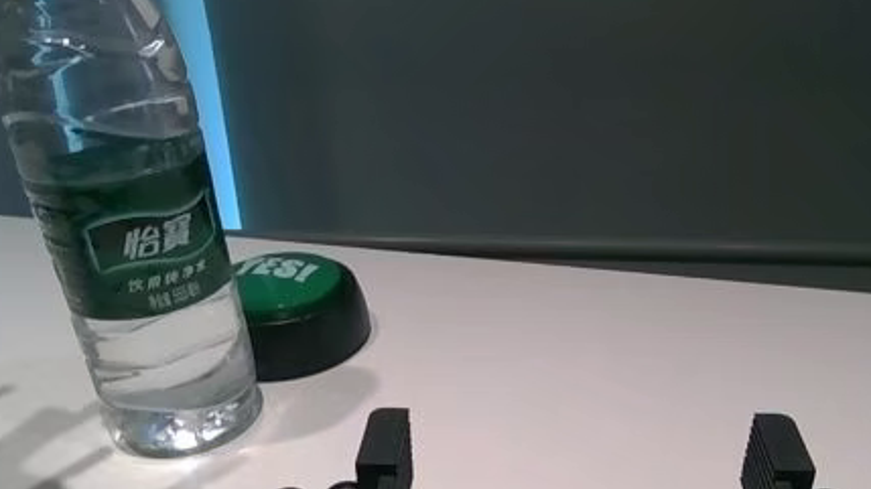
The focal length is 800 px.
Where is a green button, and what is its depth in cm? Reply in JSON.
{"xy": [281, 285], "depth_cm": 39.6}
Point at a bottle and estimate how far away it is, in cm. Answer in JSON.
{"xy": [82, 51], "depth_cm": 26.3}
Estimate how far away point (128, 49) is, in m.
0.273
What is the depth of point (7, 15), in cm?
25.9
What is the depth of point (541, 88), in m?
0.941
